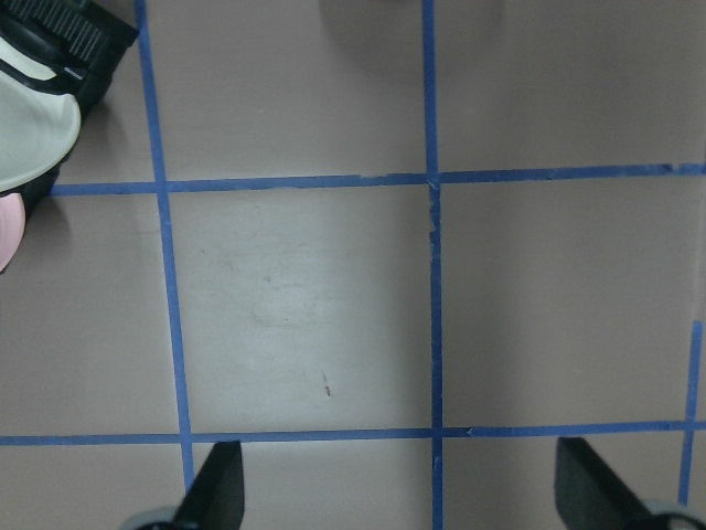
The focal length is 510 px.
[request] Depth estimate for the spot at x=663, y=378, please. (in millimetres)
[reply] Approximately 480 millimetres.
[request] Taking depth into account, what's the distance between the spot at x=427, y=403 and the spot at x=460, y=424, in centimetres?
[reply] They're about 3.8 centimetres apart.
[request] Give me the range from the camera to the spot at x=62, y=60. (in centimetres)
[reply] I'd say 41.4 centimetres.
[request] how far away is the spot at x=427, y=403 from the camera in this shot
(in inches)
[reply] Its depth is about 19.1 inches.
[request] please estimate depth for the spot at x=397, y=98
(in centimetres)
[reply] About 43.8 centimetres.
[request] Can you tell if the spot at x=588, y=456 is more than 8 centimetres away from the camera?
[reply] yes
